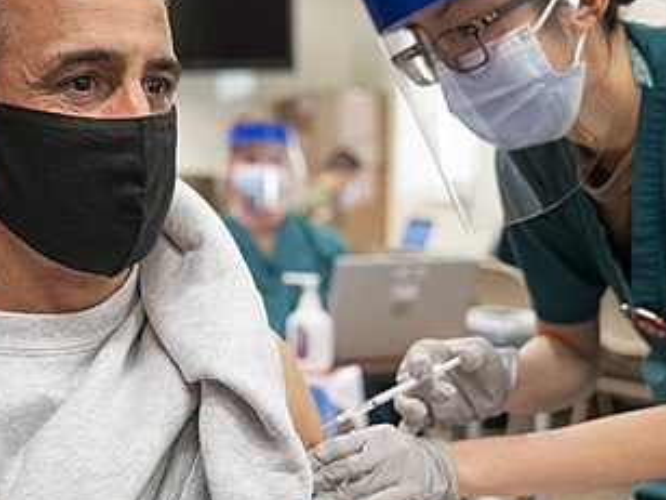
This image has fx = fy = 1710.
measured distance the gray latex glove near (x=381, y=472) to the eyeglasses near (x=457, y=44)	0.38 m
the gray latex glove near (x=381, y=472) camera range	1.34 m
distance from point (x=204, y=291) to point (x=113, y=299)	0.08 m
